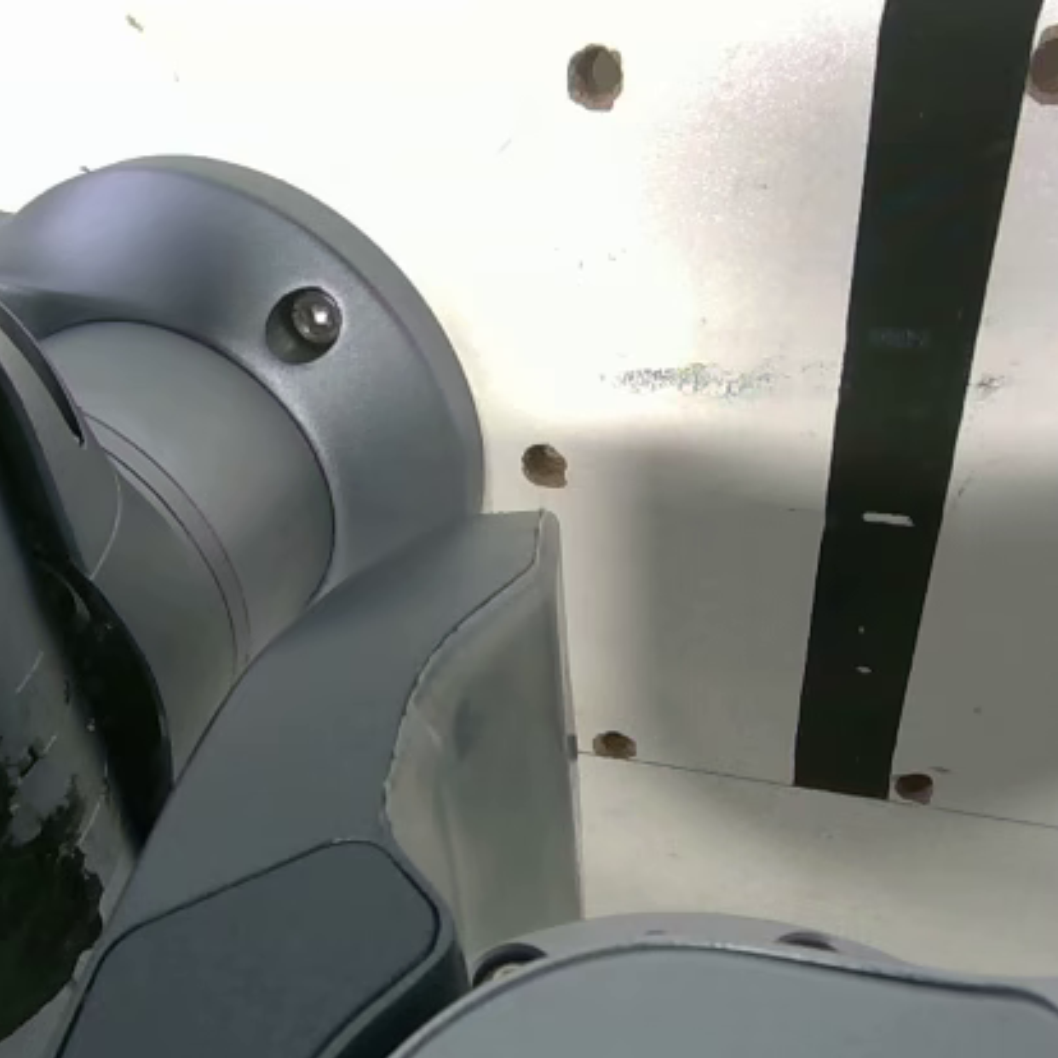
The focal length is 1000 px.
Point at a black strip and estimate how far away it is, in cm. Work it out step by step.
Pixel: (903, 433)
Opposite edges: (840, 378), (963, 402)
Size in pixels = √((963 − 840)² + (402 − 378)²) = 125 px
Physical size ≈ 2.0 cm
Depth = focal length × physical size ÷ size in pixels = 1000 × 2.0 ÷ 125 = 16.0 cm
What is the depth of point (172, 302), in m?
0.17
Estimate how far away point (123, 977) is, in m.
0.07
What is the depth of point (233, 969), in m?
0.07
